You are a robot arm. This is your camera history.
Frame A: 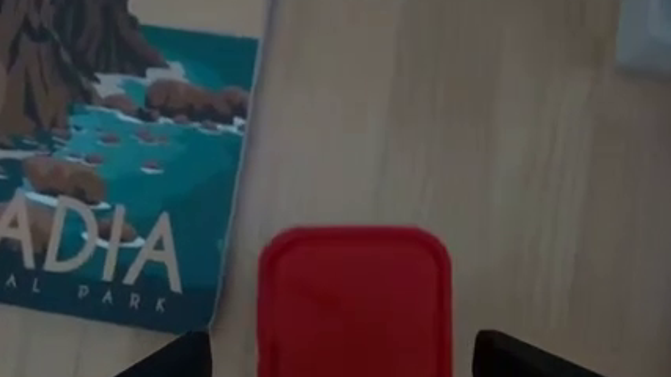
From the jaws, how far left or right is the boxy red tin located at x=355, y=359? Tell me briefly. Something like 0.3 cm right.
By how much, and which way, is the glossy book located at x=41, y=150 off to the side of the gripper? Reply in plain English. 10.5 cm left to line up with the glossy book located at x=41, y=150.
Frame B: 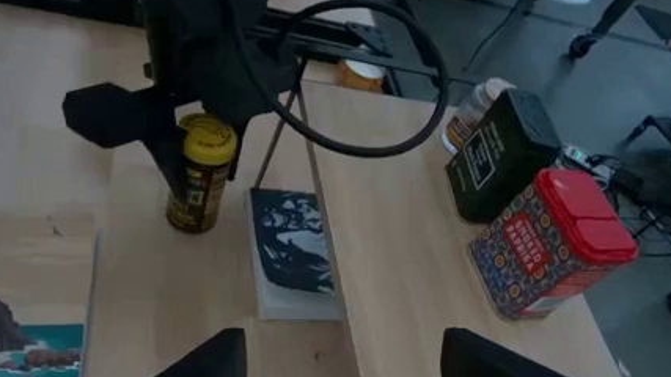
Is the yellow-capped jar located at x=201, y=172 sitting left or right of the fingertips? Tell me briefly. Hmm, left.
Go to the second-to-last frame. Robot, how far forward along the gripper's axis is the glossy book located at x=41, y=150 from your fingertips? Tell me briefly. 9.5 cm from the fingertips.
